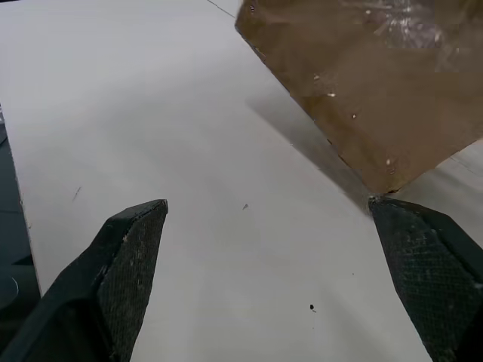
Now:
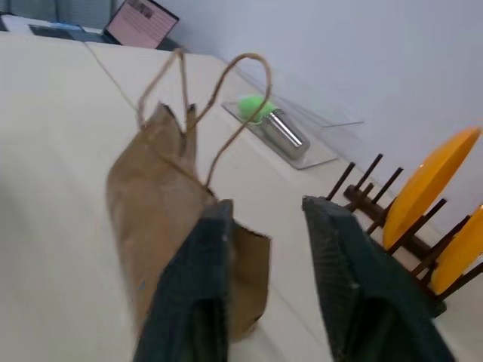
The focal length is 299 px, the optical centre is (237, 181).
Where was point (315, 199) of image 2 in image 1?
on the gripper
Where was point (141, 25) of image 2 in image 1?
out of view
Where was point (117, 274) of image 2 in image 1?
[287, 142]
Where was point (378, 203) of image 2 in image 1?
out of view
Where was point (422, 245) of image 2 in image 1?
out of view
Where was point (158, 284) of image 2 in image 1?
on the gripper
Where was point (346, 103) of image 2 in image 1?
out of view
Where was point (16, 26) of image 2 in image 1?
out of view
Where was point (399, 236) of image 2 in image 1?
out of view
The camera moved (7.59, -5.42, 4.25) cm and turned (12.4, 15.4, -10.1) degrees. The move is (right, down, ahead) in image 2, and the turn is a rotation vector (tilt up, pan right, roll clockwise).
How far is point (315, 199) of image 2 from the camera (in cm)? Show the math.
In image 1: it moves with the camera, so can't triangulate
Depth ~ 9.8 cm
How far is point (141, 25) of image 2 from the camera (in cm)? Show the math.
In image 1: out of view, so can't triangulate
Depth ~ 103.3 cm
